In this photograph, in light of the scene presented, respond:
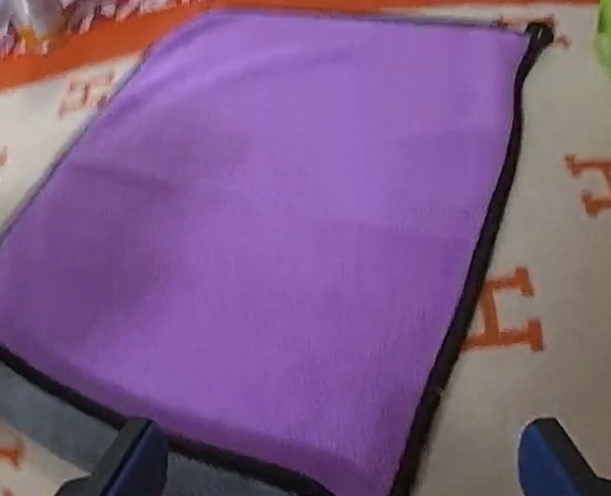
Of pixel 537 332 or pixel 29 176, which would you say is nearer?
pixel 537 332

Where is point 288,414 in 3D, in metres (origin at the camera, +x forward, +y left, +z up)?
(0.230, 0.008, -0.072)

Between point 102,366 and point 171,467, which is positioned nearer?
point 171,467

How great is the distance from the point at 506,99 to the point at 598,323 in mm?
150

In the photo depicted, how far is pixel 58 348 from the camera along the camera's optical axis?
27.3cm

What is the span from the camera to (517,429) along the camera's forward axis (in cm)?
20.9

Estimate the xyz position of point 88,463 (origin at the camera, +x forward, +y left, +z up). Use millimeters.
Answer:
(216, 98, -94)

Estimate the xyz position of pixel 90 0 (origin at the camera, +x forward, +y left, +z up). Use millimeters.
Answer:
(530, 241, 275)

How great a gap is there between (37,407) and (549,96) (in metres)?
0.341

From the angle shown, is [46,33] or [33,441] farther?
[46,33]

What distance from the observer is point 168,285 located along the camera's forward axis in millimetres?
281

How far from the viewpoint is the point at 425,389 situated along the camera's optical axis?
0.224m

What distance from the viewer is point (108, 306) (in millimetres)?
281

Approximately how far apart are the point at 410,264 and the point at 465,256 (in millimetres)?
27

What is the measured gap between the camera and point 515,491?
0.195 meters

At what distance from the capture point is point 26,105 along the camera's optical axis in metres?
0.430

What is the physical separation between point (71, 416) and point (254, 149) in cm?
18.4

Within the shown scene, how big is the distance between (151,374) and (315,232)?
11.0 cm

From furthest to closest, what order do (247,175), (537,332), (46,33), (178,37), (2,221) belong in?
1. (46,33)
2. (178,37)
3. (2,221)
4. (247,175)
5. (537,332)

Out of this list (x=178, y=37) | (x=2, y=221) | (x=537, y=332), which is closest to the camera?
(x=537, y=332)

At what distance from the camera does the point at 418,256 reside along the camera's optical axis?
0.860ft

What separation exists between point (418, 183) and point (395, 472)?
151 mm

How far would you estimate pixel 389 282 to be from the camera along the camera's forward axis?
0.845 ft
